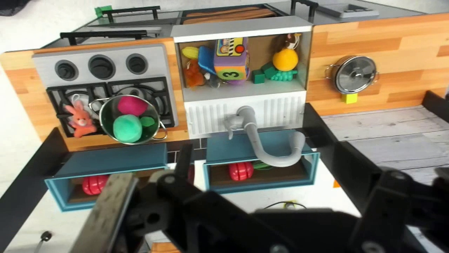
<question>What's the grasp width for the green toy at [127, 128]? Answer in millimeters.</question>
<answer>Around 62mm, I'd say.</answer>
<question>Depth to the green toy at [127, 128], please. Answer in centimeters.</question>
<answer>About 55.5cm from the camera.</answer>
